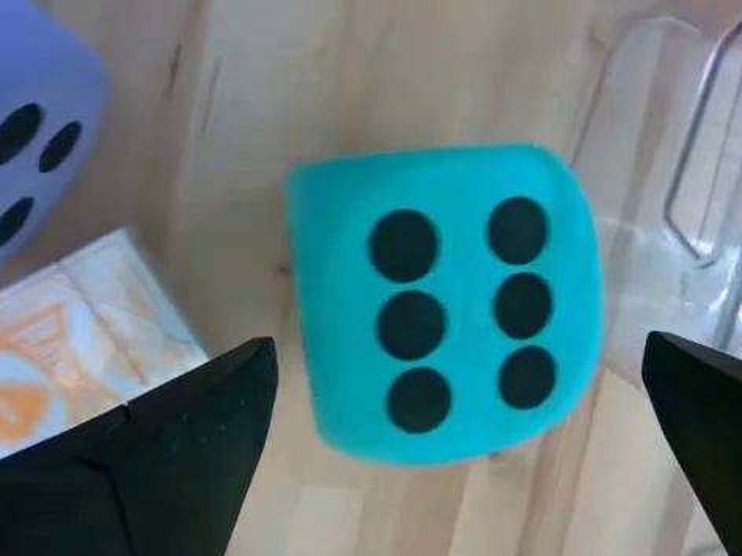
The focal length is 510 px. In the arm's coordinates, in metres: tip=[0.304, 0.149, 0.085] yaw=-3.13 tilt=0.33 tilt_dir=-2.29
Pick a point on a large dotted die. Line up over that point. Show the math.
Large dotted die: at (447, 253)
Where the gripper would land: (453, 346)
Offset right in the image ≈ -0.002 m
Offset up in the image ≈ 0.023 m
Image right, in the arm's axes = (cos(yaw), sin(yaw)) = (cos(-3.13), sin(-3.13)) = (-1.000, -0.012)
Image up, in the arm's axes = (-sin(yaw), cos(yaw)) = (0.012, -1.000)
Move = offset right × image right + offset up × image up = -0.002 × (-1.000, -0.012) + 0.023 × (0.012, -1.000) = (0.002, -0.023) m
Target = tip + move = (0.304, 0.149) + (0.002, -0.023) = (0.306, 0.126) m
Distance to move = √(0.002² + (-0.023)²) = 0.023 m
Lined up before moving (within 0.02 m)? 0.023 ≥ 0.02, so no
